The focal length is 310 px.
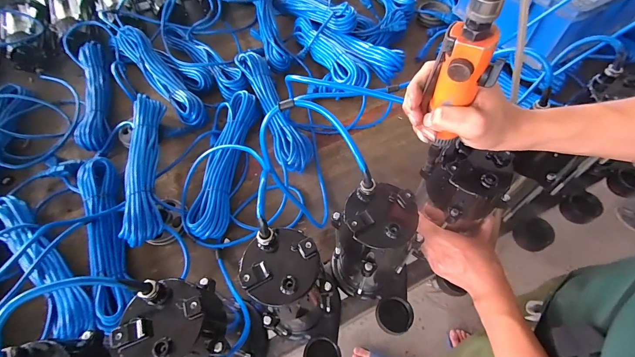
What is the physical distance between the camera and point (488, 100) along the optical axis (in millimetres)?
295

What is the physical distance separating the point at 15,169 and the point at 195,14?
0.62 meters

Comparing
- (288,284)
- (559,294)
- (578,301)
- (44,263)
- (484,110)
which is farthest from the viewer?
(44,263)

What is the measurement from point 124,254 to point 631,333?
0.71m

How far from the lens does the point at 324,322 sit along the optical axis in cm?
48.2

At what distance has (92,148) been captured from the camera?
69.9 cm

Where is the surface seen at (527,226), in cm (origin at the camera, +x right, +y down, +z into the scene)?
(37.0, 8.5, 55.3)

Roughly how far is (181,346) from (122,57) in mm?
826

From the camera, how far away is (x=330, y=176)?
2.126 feet

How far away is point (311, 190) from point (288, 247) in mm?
304

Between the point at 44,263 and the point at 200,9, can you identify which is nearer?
the point at 44,263

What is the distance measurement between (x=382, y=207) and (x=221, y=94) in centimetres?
56.2

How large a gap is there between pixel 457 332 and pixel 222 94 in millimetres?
1176

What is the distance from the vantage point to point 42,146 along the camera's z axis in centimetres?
77.2

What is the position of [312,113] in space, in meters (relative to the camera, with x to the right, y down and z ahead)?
(-0.013, -0.150, 0.721)

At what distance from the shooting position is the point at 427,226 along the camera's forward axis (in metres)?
0.44

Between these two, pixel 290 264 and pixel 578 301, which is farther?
pixel 578 301

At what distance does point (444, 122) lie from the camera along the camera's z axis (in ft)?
0.95

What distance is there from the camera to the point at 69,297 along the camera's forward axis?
0.51 meters

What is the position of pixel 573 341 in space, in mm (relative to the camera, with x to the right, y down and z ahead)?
(276, 176, 338)

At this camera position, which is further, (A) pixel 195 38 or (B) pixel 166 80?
(A) pixel 195 38

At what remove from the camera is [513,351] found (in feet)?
1.18

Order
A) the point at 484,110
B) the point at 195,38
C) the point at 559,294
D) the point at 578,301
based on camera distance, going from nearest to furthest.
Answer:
the point at 484,110, the point at 578,301, the point at 559,294, the point at 195,38
